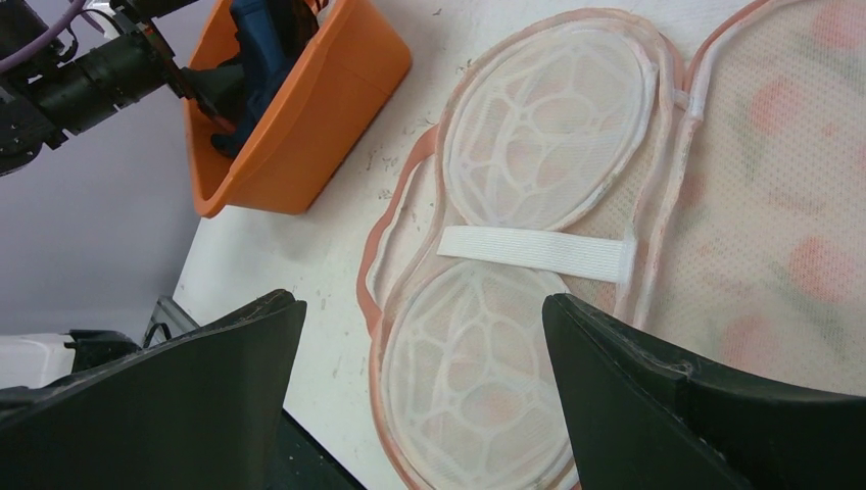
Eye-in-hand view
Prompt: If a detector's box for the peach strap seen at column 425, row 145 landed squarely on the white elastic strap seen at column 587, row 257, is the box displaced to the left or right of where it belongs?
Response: right

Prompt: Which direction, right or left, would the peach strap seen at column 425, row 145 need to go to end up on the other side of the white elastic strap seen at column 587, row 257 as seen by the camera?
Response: right

